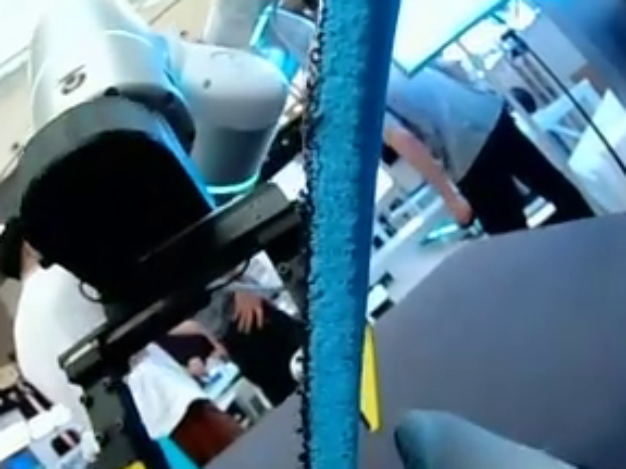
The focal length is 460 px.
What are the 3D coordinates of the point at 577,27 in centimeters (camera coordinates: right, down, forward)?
(98.2, -85.5, 143.9)

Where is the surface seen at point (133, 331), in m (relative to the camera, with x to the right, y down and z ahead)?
(-0.081, 0.041, 0.193)

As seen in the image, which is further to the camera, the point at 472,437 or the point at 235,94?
the point at 235,94

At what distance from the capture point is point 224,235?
0.626ft

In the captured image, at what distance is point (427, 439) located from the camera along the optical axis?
9.1 centimetres

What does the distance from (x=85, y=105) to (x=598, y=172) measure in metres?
1.953

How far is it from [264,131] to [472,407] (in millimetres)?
274

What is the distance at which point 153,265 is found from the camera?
0.636ft

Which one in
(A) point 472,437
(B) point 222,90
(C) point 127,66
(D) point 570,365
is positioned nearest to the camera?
(A) point 472,437

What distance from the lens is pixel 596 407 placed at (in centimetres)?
21.3

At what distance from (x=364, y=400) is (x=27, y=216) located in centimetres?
14.0

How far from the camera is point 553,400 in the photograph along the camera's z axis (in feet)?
0.835

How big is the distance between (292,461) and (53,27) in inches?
21.51

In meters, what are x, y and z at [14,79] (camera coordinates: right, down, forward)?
(-3.522, -2.033, 4.451)

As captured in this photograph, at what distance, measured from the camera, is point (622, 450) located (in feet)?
0.551

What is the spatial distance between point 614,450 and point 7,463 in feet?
25.872

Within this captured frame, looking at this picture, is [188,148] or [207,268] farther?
[188,148]

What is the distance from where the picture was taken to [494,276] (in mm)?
590

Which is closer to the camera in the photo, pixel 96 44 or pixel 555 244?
pixel 96 44

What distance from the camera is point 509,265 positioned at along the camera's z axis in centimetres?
57.8

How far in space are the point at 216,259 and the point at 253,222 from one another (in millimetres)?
23

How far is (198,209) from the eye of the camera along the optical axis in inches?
7.56

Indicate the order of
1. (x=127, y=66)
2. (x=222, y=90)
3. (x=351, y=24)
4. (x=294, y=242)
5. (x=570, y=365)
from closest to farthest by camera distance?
1. (x=351, y=24)
2. (x=294, y=242)
3. (x=127, y=66)
4. (x=570, y=365)
5. (x=222, y=90)
